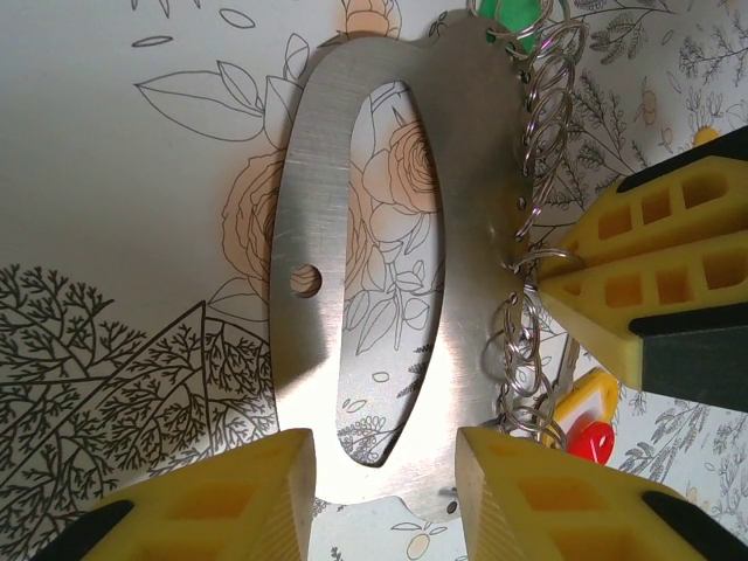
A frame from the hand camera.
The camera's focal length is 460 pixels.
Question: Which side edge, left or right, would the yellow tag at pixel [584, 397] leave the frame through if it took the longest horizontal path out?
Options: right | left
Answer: left

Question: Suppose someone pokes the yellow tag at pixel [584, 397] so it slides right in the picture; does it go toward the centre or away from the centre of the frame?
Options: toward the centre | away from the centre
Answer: away from the centre

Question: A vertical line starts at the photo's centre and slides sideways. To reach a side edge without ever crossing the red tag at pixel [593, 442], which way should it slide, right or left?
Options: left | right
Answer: left

